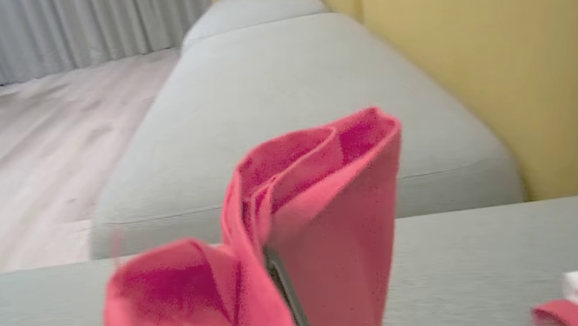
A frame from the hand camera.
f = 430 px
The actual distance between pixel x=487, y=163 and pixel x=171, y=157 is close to 16 inches.
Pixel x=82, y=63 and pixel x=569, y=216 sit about 152 inches from each other.
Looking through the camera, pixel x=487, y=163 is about 21 inches away.
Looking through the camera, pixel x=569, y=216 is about 14 inches away.
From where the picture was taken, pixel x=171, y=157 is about 24 inches away.
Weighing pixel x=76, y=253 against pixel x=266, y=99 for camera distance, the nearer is pixel x=266, y=99.
